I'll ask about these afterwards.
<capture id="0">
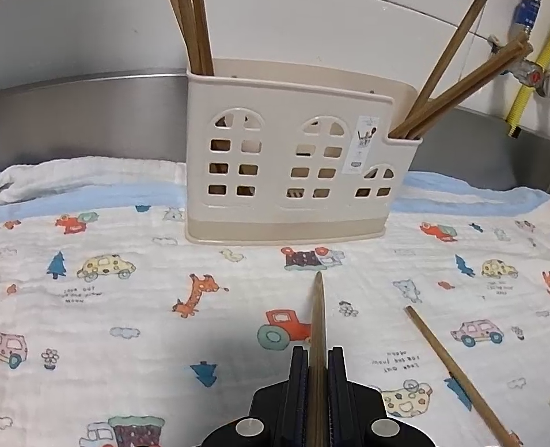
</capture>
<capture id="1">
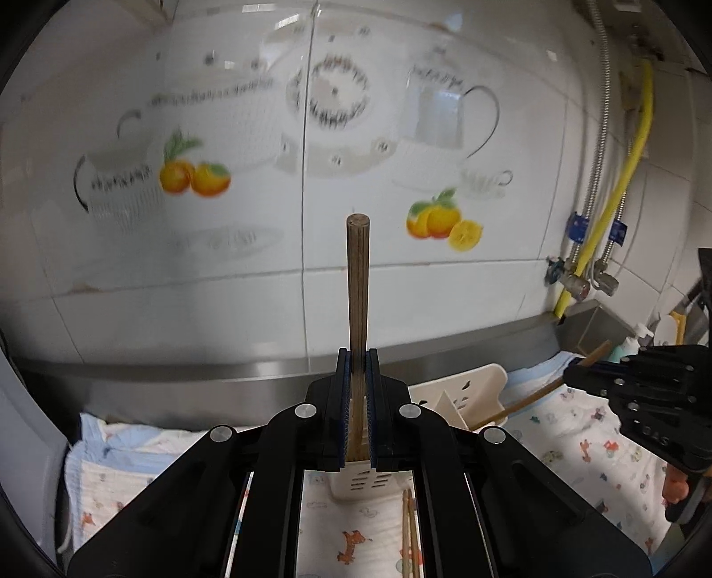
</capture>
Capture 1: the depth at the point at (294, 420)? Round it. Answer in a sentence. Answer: The depth of the point at (294, 420) is 3 in.
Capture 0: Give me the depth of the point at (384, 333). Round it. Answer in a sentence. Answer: The point at (384, 333) sits 10 in from the camera.
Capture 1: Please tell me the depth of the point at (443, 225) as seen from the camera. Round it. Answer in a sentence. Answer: The distance between the camera and the point at (443, 225) comes out to 11 in.
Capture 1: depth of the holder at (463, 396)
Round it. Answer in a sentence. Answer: The holder at (463, 396) appears at a camera distance of 11 in.
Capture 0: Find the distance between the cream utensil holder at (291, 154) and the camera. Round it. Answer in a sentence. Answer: The depth of the cream utensil holder at (291, 154) is 10 in.
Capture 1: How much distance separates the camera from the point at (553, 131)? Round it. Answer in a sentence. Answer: The z-distance from the camera to the point at (553, 131) is 10 in.
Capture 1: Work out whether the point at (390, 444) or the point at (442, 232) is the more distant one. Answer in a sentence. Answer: Between the point at (442, 232) and the point at (390, 444), the one that lies farther from the camera is the point at (442, 232).
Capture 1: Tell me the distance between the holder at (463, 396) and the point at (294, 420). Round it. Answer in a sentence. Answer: The Euclidean distance from the holder at (463, 396) to the point at (294, 420) measures 10 in.
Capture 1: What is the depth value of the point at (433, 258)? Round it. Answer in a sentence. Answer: The distance between the lens and the point at (433, 258) is 11 in.
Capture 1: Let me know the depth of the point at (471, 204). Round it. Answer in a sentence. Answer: Along the camera's viewing axis, the point at (471, 204) is 11 in out.
